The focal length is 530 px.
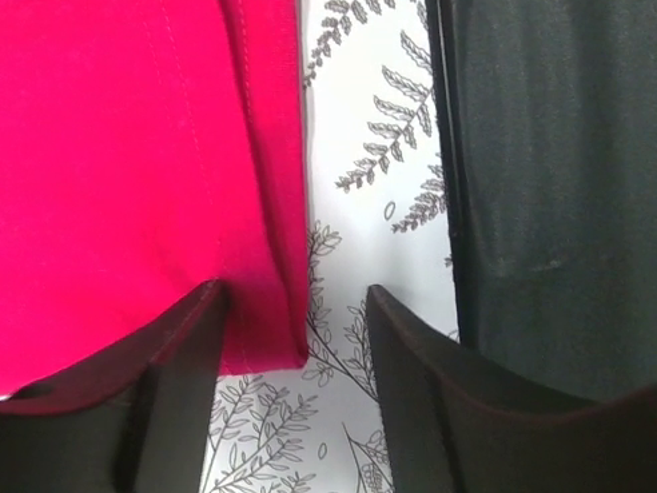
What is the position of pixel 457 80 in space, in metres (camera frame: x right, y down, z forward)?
(0.034, -0.044, 0.140)

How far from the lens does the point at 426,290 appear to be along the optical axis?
0.154 meters

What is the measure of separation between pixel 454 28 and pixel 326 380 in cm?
10.6

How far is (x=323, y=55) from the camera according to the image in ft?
0.451

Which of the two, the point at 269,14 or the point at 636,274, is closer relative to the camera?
the point at 269,14

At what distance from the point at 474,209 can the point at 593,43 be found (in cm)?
5.2

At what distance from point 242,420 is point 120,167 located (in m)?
0.085

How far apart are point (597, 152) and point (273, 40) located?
3.63 inches

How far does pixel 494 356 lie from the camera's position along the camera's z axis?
6.29 inches

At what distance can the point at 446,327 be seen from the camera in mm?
157

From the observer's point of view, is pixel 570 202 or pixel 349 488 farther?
pixel 349 488

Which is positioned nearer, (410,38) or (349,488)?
(410,38)

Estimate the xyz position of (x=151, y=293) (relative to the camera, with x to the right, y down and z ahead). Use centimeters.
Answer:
(-5.1, 1.4, 14.9)

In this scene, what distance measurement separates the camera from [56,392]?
71 mm

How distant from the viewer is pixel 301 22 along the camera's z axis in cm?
13.5

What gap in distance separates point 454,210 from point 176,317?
81mm

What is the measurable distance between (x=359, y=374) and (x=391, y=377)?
5.5 cm

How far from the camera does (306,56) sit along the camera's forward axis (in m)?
0.138

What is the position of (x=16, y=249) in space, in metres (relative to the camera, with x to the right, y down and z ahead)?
(-0.091, 0.001, 0.147)

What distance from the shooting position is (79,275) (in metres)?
0.148

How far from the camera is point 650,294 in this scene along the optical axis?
0.509 feet
